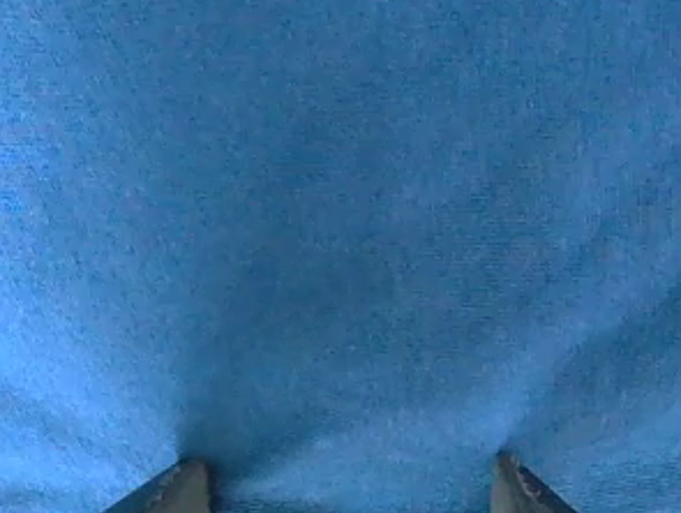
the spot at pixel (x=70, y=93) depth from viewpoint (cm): 10.6
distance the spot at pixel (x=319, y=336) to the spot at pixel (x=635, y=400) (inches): 1.9
